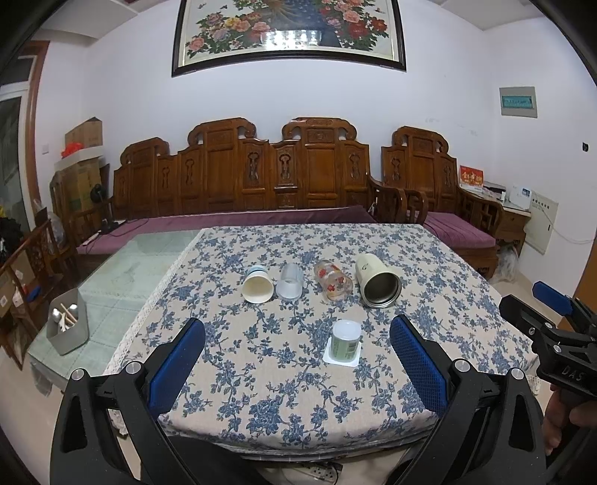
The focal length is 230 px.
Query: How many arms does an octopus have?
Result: Eight arms
Query: What's the range from the camera to the white square coaster located at x=330, y=359?
Result: 0.37 m
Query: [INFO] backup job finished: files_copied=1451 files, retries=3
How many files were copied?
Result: 1451 files
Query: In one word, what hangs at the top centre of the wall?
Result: Painting
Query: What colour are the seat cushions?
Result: Dull purple
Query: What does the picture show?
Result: Black and blue grippers reach toward several cups and containers on a flower-patterned tablecloth, with carved wooden seating behind.
